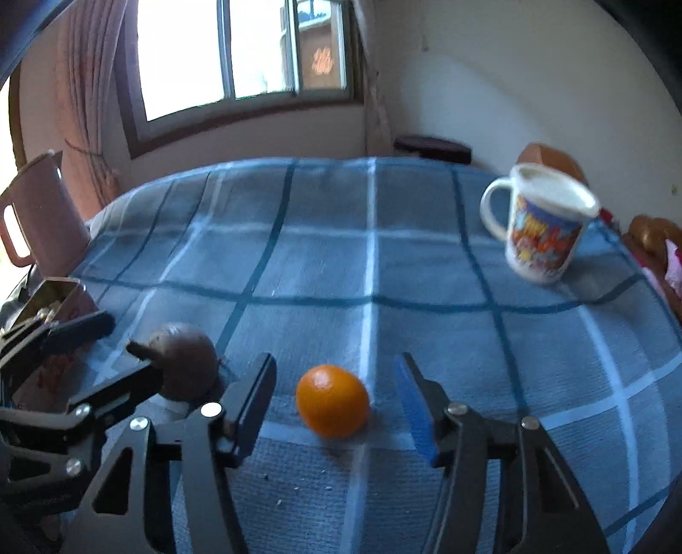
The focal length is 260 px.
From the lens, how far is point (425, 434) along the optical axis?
0.068 metres

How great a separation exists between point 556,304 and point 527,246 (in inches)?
2.42

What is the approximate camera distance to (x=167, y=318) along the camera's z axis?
19.0cm

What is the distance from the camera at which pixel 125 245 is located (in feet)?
0.994

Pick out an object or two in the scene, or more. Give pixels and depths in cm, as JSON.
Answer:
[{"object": "smooth orange", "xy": [333, 401], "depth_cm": 11.1}]

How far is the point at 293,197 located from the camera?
297 millimetres

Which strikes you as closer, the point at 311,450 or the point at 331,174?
the point at 311,450

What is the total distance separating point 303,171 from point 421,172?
0.147 m

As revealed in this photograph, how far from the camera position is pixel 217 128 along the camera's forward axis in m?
1.059

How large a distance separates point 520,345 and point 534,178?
0.166m

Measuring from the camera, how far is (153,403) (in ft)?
0.437

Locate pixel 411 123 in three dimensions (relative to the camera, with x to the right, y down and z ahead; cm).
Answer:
(73.0, -156.7, 198.0)

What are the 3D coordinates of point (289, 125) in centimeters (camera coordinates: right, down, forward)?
(-28.1, -106.7, 141.2)

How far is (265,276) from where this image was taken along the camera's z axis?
0.753 ft

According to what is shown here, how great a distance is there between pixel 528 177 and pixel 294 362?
267 mm

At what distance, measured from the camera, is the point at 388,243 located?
0.254m

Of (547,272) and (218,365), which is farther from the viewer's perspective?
(547,272)

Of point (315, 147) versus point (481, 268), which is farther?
point (315, 147)
